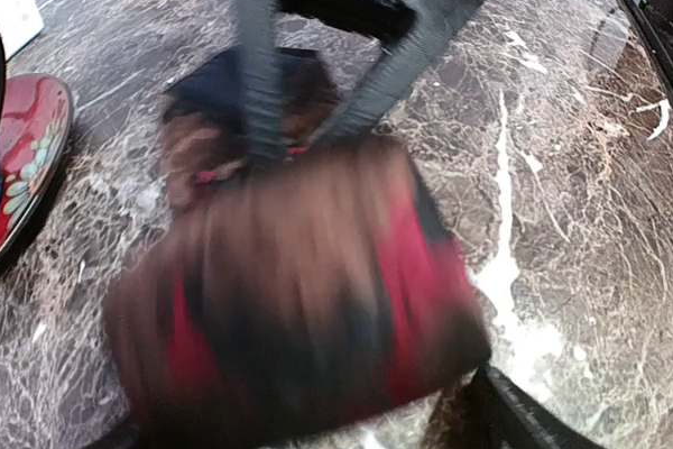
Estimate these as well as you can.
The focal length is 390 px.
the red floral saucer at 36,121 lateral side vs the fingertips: left
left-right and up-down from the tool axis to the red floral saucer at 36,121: left: 16 centimetres, up: 5 centimetres
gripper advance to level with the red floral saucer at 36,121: 10 centimetres
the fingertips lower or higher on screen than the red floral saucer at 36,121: lower
